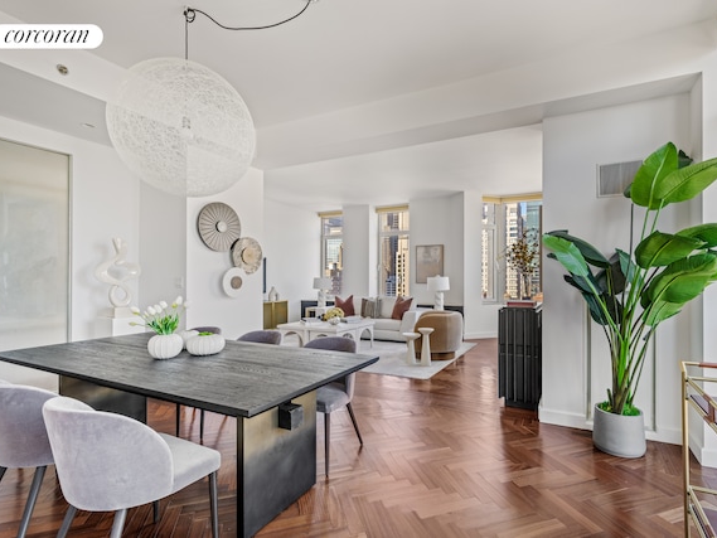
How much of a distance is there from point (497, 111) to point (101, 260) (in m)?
4.42

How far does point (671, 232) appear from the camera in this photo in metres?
2.89

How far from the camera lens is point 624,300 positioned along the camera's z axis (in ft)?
9.41

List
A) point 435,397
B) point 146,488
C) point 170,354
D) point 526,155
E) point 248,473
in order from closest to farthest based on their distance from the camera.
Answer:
point 146,488 < point 248,473 < point 170,354 < point 435,397 < point 526,155

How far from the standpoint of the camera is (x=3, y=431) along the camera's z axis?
5.48 ft

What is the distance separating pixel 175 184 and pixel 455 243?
21.1 ft

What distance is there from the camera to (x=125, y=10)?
2542 millimetres

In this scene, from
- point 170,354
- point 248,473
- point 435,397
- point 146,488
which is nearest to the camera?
point 146,488

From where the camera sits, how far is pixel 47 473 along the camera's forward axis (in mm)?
2530

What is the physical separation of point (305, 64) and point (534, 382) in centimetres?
352

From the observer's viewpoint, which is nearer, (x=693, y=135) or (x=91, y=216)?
(x=693, y=135)

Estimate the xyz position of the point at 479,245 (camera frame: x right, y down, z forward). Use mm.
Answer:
(2548, -500, 7976)

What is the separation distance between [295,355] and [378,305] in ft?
18.4

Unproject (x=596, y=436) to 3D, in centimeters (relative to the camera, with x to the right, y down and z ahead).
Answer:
(178, 125, 280)

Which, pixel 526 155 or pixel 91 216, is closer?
pixel 91 216

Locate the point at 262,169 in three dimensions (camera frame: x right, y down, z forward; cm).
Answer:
(-127, -132, 514)

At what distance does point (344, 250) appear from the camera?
31.1 ft

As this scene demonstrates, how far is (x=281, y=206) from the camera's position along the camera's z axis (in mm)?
9292

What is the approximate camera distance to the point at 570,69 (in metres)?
2.94

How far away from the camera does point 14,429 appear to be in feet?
5.49

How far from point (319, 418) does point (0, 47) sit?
3460 mm

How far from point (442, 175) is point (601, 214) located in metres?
3.73

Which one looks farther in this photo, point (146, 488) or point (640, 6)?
point (640, 6)
